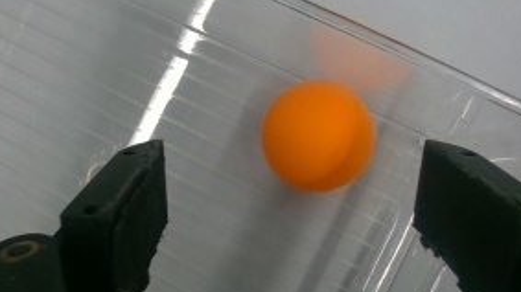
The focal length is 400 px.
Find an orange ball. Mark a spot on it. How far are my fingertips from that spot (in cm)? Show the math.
Where the fingertips would meet: pixel (291, 168), depth ~ 11.4 cm
Orange ball: pixel (319, 127), depth ~ 13.1 cm
Forward = object depth - fingertip depth = 13.1 - 11.4 = 1.7 cm
Right of the fingertips ~ 1.1 cm
Down from the fingertips ~ -1.2 cm
Total distance = sqrt(forward**2 + right**2 + down**2) = sqrt(1.7**2 + 1.1**2 + (-1.2)**2) = 2.4 cm
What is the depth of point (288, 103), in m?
0.14
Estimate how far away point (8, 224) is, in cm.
18.7
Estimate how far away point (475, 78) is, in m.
0.17
